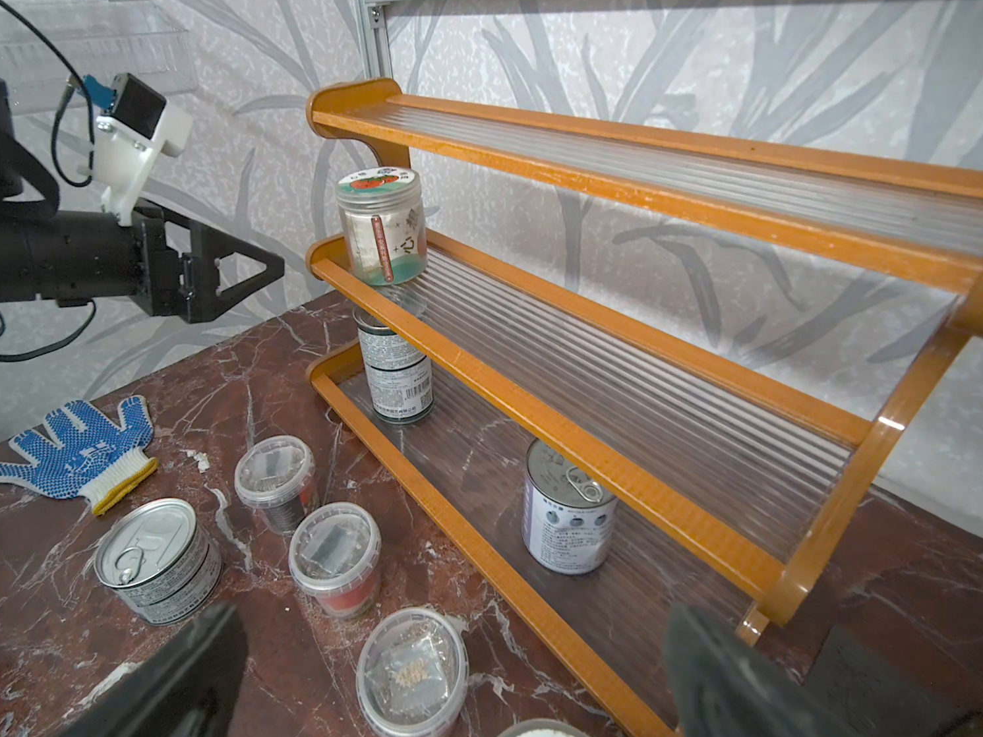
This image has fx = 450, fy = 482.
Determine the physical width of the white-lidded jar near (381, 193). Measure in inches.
Roughly 3.1in.

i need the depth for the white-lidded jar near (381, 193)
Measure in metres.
Looks like 0.409m.

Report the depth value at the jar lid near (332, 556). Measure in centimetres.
34.4cm.

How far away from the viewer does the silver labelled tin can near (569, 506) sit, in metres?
Around 0.317m.

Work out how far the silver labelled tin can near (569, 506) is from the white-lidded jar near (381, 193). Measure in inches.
Looks like 11.8in.

